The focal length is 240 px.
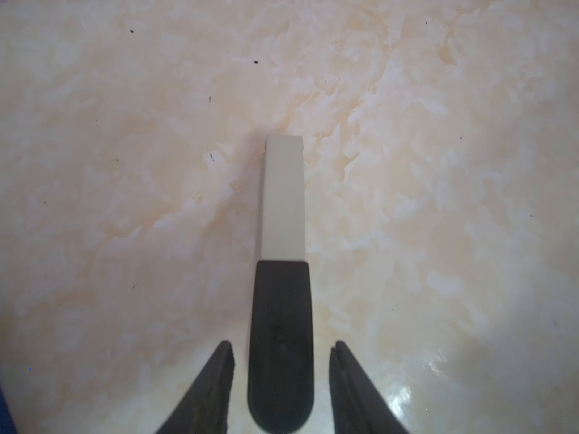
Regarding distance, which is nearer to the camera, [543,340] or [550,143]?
[543,340]

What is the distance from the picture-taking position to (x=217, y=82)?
199mm

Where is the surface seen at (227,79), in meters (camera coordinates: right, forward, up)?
(-0.052, 0.200, 0.107)

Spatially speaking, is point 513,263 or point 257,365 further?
point 513,263

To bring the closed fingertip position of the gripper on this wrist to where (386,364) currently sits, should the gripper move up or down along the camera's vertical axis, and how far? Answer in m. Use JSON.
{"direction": "down", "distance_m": 0.040}

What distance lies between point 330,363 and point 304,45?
0.23 meters

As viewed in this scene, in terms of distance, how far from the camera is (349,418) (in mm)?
73

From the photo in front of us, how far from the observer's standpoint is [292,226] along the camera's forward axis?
0.13m

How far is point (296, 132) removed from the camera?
0.19 meters

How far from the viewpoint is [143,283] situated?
16.2 centimetres

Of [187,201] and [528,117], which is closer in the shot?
[187,201]

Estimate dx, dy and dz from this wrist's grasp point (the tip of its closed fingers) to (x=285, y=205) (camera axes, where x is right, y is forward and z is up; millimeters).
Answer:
(2, 39, 56)

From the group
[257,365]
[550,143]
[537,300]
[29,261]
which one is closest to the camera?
[257,365]

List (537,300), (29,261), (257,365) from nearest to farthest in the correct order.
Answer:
(257,365), (29,261), (537,300)

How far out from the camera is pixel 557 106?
8.61 inches

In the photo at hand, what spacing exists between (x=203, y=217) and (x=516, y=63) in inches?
11.86

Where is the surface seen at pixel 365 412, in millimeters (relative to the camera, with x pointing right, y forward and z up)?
(19, 62, -46)

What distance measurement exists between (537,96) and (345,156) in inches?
7.20

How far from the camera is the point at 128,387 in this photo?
148 millimetres

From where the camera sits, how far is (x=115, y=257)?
0.537 feet

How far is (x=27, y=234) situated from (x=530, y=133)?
0.39 metres

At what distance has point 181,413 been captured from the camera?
61 mm

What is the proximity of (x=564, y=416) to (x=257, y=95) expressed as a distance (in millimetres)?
299

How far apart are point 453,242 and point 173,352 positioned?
0.21 m

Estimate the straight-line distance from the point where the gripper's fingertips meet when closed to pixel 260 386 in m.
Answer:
0.01

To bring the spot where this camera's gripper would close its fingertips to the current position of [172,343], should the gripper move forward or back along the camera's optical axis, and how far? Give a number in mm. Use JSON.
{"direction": "forward", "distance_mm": 61}

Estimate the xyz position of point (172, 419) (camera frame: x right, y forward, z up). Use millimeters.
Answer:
(-29, 59, -47)
